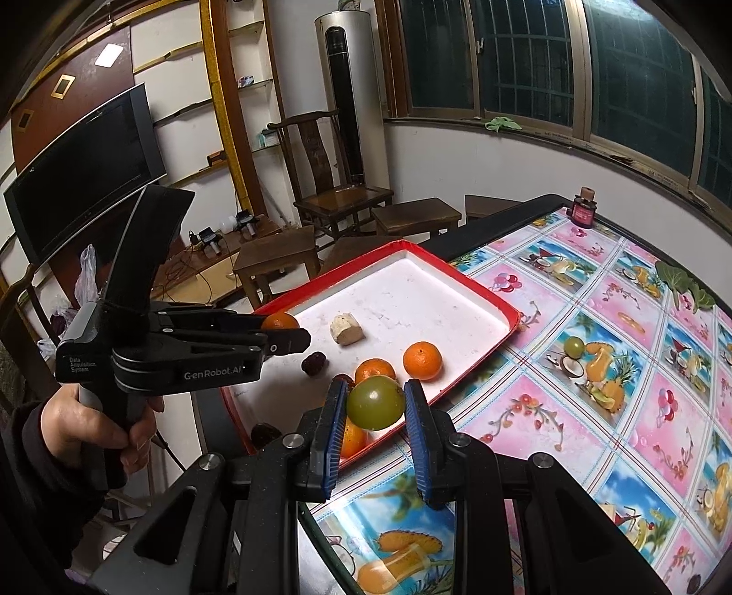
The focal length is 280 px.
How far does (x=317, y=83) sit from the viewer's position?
4.655ft

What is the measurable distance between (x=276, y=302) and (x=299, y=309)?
0.108 feet

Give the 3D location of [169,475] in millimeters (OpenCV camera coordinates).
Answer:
(-887, 702, 834)

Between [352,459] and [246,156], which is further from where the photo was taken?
[246,156]

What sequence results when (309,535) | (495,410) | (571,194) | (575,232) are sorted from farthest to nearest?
(571,194)
(575,232)
(495,410)
(309,535)

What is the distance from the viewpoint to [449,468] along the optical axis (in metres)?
0.071

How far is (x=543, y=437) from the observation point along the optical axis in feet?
0.681

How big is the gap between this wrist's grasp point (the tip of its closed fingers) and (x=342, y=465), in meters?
0.101

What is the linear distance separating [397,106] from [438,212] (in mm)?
1117

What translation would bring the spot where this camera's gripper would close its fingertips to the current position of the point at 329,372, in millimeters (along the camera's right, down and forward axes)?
(-45, 22, 149)

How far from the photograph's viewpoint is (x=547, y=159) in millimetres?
1047

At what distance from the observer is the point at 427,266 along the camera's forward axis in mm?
377

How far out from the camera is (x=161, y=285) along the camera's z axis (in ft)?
4.491

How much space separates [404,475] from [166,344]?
197 mm

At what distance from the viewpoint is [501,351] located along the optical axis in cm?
28.6

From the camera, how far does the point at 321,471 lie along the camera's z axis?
69 millimetres

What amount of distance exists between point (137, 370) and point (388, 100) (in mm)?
2213

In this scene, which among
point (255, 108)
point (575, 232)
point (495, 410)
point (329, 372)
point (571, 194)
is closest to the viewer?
point (495, 410)

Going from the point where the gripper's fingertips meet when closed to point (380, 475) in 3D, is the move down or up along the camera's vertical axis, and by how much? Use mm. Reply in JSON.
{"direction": "down", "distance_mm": 96}

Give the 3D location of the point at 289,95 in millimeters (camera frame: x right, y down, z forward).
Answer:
(-556, -1456, 1388)

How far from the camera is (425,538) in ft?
0.527

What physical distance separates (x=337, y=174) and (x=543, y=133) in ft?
4.186

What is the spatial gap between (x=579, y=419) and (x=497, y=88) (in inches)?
70.78

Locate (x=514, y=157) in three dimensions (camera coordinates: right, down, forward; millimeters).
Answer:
(754, -837, 1193)

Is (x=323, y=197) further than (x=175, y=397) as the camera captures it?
Yes

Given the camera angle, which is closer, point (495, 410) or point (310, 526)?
point (310, 526)

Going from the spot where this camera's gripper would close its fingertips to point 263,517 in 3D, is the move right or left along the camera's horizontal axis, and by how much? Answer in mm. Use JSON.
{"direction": "left", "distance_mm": 26}
